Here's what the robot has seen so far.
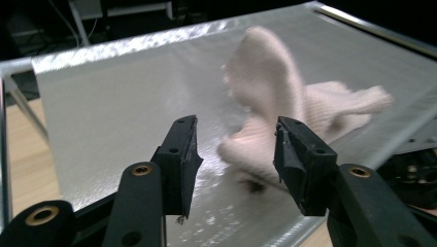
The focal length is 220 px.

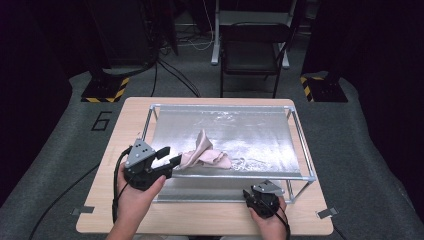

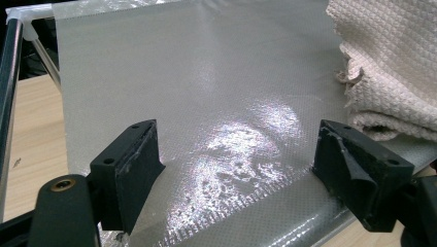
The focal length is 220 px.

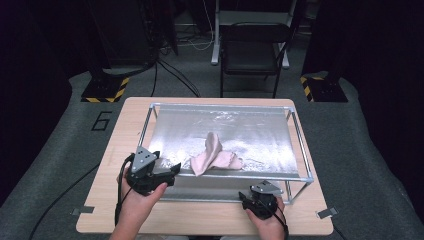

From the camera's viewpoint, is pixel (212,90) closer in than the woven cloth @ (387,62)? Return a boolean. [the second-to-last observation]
false
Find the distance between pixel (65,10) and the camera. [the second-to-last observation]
The depth is 21.6 centimetres.
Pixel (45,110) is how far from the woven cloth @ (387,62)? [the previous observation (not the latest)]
About 46.6 centimetres, straight-line.
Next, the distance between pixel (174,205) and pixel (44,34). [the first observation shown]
It comes to 246.0 centimetres.
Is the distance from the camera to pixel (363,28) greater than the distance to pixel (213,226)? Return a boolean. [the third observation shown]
true
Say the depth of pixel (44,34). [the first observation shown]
The depth is 189.3 centimetres.
